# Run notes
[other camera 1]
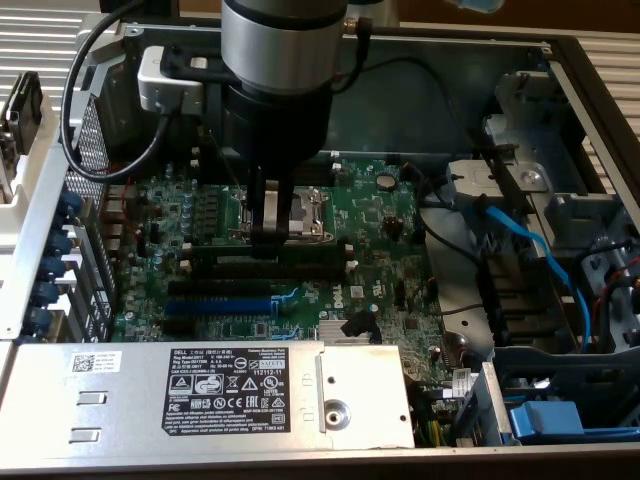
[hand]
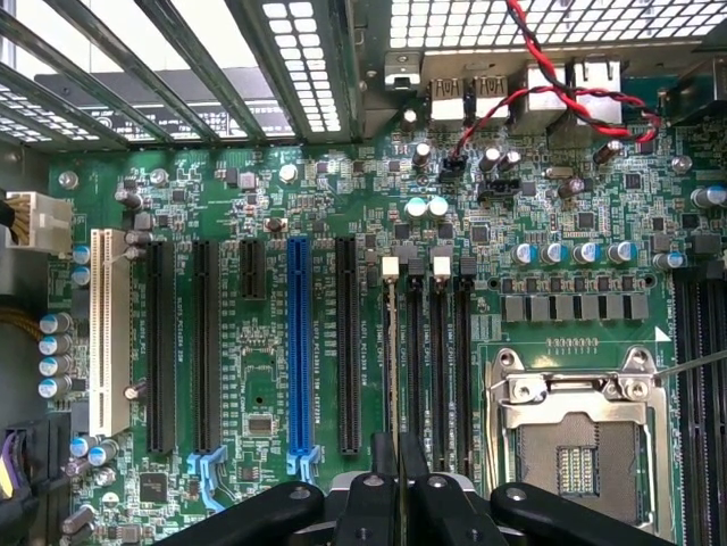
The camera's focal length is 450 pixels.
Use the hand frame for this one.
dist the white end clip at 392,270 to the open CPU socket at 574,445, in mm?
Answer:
108
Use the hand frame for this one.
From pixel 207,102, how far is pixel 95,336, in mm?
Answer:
112
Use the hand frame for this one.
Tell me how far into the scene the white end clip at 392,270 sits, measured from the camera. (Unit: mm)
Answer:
180
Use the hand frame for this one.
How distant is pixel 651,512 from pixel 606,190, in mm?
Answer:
138
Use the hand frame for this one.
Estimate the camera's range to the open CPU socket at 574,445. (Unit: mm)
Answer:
188
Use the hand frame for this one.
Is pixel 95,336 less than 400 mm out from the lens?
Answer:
Yes
